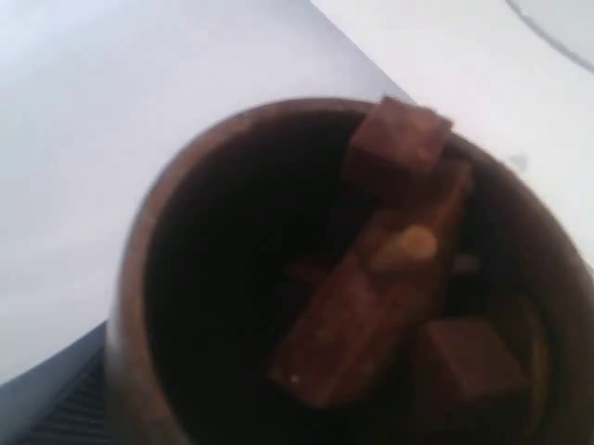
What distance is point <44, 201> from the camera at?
Maybe 16 in.
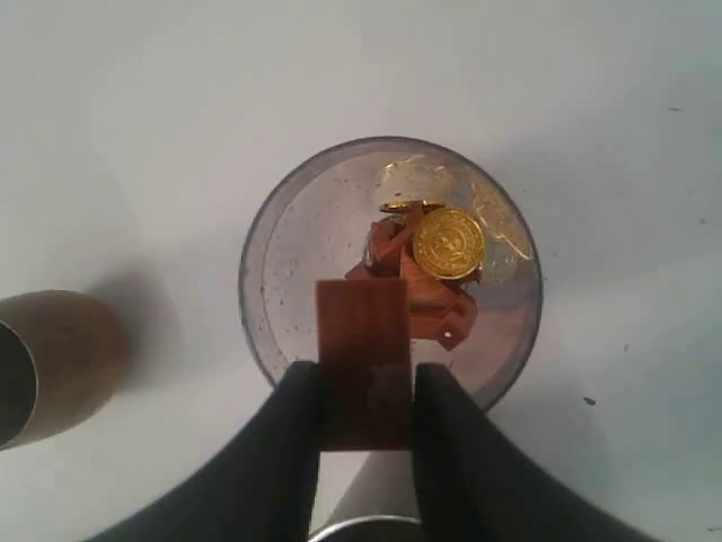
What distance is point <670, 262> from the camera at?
Maybe 11 in.
